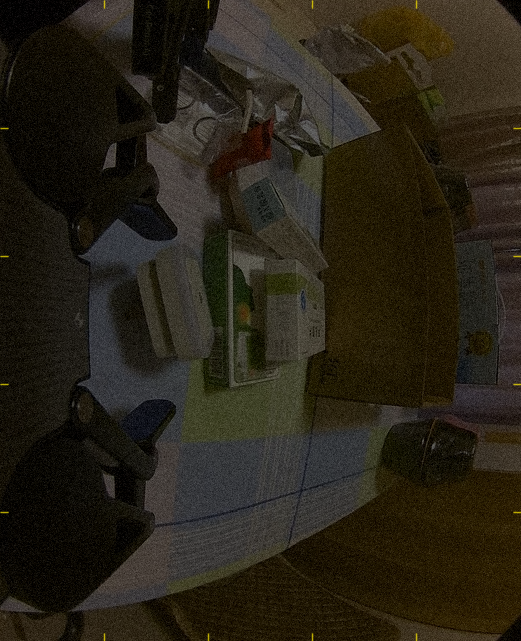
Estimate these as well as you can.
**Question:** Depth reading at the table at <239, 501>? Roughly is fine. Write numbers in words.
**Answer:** twenty-five centimetres

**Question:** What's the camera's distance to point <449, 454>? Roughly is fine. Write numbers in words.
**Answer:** thirty-seven centimetres

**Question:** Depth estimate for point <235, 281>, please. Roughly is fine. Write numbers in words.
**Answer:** twenty-one centimetres

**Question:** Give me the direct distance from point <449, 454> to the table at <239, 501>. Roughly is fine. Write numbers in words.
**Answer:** thirty-six centimetres

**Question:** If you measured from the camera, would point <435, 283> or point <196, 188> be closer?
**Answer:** point <196, 188>

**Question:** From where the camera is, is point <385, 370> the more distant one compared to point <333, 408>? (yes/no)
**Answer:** no

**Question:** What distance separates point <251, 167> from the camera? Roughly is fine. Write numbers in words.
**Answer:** twenty-three centimetres

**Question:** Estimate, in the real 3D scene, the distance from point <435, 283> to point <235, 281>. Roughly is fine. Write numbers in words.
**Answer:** thirty-seven centimetres

